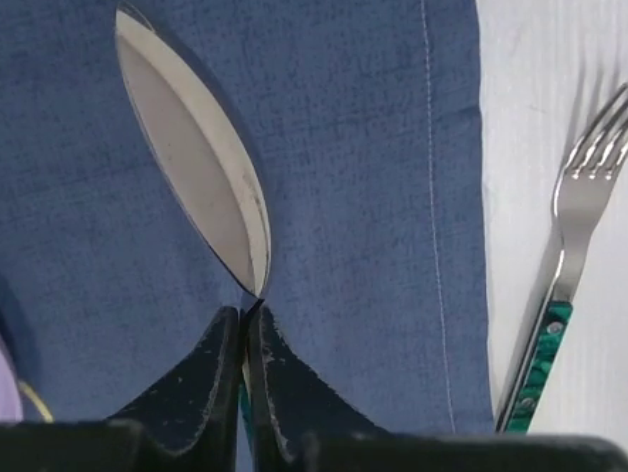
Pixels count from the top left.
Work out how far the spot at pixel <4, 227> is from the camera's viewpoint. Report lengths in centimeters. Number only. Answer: 22.2
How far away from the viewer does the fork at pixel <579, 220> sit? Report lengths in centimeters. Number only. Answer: 25.1
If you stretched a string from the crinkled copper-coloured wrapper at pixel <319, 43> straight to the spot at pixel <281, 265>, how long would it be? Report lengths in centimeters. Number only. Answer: Can't see any crinkled copper-coloured wrapper
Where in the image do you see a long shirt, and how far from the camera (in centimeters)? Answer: Not found
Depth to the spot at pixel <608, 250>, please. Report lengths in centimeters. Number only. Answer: 26.0
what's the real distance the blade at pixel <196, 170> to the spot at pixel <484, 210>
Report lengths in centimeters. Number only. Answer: 15.3
